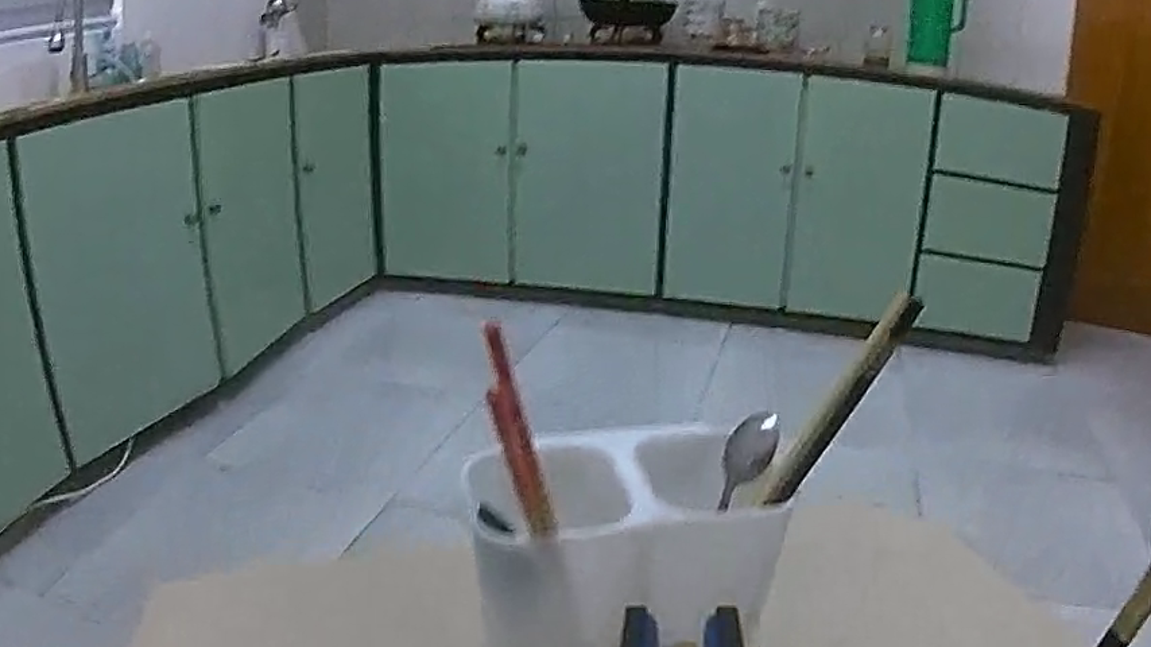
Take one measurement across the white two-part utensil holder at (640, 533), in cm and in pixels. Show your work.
Actual span ≈ 14.0 cm
Edges: (478, 584), (783, 539)
Span in the image = √((783 - 478)² + (584 - 539)²) = 308 px
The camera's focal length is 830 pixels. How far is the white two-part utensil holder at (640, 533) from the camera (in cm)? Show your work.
Depth = focal length · actual span / span in the image = 830 · 14.0 / 308 = 37.7 cm
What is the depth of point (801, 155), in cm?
216.5
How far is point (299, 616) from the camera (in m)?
0.441
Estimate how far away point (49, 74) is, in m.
1.487
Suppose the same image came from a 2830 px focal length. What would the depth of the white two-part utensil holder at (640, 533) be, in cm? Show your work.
Depth = focal length · actual span / span in the image = 2830 · 14.0 / 308 = 128.6 cm
